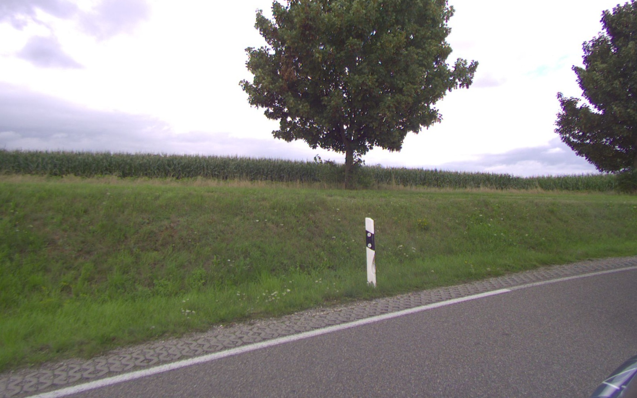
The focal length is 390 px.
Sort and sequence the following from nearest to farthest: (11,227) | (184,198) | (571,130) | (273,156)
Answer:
(11,227), (184,198), (571,130), (273,156)

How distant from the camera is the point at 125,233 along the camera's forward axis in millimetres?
6485

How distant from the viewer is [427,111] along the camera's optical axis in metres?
16.4

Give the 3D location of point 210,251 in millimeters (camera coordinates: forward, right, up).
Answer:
(6809, -1920, -889)

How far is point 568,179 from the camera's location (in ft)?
133

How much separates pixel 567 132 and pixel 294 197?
24.3 meters

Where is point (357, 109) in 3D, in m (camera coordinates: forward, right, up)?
(16.29, 1.62, 3.62)

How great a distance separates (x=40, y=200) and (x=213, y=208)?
299 cm

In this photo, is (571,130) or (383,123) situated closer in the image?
(383,123)

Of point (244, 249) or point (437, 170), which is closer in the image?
point (244, 249)

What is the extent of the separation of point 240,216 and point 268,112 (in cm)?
1116

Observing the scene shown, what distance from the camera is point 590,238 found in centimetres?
1115

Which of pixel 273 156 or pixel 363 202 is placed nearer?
pixel 363 202

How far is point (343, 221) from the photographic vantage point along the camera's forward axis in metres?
8.93

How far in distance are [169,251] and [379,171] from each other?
2536 cm

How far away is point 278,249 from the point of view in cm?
739

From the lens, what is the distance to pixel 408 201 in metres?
10.5

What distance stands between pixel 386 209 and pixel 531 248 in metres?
3.68

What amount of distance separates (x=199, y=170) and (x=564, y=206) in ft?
65.3

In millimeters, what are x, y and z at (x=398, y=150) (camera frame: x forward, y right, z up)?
(20837, 4257, 2512)

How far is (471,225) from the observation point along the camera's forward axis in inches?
408

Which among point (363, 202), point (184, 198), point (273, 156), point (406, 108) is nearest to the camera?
point (184, 198)

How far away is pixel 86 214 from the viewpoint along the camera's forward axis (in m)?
6.56
